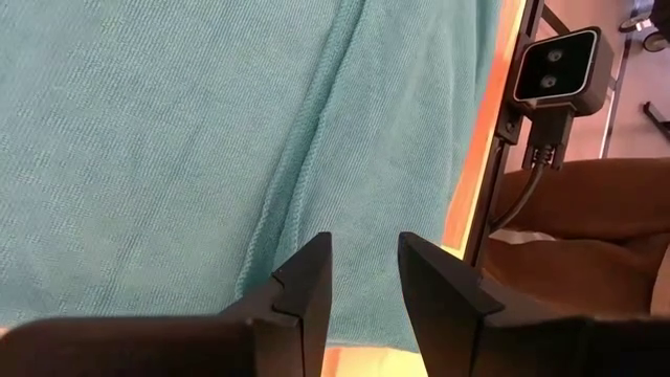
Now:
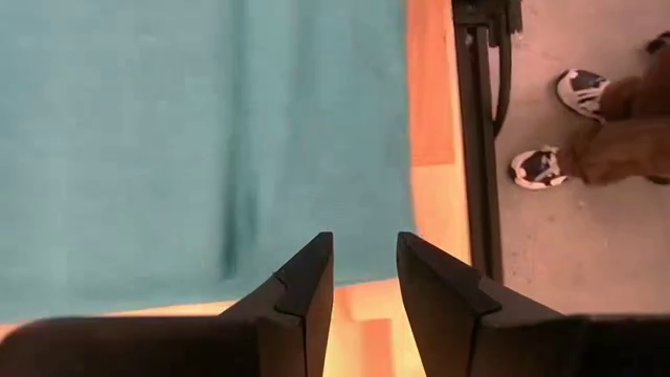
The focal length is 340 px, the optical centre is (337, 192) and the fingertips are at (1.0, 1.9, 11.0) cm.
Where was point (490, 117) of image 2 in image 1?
[491, 219]
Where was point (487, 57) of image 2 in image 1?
[503, 170]
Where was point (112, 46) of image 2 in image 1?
out of view
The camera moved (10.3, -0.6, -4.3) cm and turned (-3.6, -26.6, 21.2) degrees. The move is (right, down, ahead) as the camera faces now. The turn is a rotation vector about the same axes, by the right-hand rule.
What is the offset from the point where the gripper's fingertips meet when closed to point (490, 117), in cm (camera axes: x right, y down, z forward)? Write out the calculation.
Match in image 1: (491, 219)
Lens distortion: small
Corrected for the turn = (491, 219) rotated by (3.6, 26.6, -21.2) degrees = (747, 83)
Shift in x = 747 − 490 = 257 px
Pixels from centre = 747 − 337 = 410 px
Depth = (focal length × move right − pixels from centre × move ahead) / shift = (340 × 10.3 − 410 × (-4.3)) / 257 = (3502 − (-1763)) / 257 = 5265 / 257 = 20.5 cm
Right of the camera = (x − centre x) × depth / focal length = (490 − 337) × 20.5 / 340 = 9.2 cm
Down from the camera = (y − centre y) × depth / focal length = (117 − 192) × 20.5 / 340 = -4.5 cm
From the fingertips = (right, down, depth) − fingertips = (9.2, -4.5, 20.5) − (1.0, 1.9, 11.0) = (8.2, -6.4, 9.5) cm
Would the fingertips close on that exact spot? no
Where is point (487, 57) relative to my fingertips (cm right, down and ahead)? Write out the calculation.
Match in image 1: (503, 170)
Lens distortion: small
Corrected for the turn = (503, 170) rotated by (3.6, 26.6, -21.2) degrees = (743, 8)
Shift in x = 743 − 487 = 256 px
Pixels from centre = 743 − 337 = 406 px
Depth = (focal length × move right − pixels from centre × move ahead) / shift = (340 × 10.3 − 406 × (-4.3)) / 256 = (3502 − (-1745.8)) / 256 = 5247.8 / 256 = 20.5 cm
Right of the camera ≈ 9.1 cm
Down from the camera ≈ -8.3 cm
From the fingertips = (right, down, depth) − fingertips = (9.1, -8.3, 20.5) − (1.0, 1.9, 11.0) = (8.1, -10.2, 9.5) cm
Would the fingertips close on that exact spot? no
